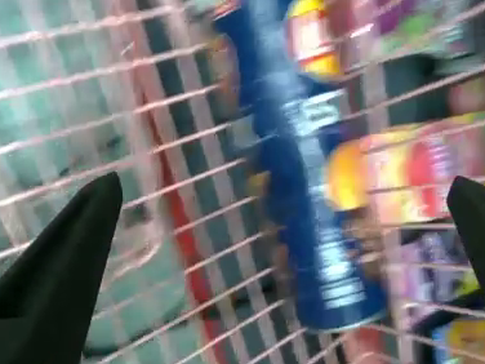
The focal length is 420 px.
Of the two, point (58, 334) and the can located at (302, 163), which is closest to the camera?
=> point (58, 334)
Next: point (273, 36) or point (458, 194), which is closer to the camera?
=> point (458, 194)
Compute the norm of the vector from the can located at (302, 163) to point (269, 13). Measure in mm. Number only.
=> 79
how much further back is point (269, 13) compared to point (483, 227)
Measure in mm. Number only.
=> 114
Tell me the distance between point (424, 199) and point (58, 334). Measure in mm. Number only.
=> 432
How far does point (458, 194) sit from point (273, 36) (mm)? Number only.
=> 137
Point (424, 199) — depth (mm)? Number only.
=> 449
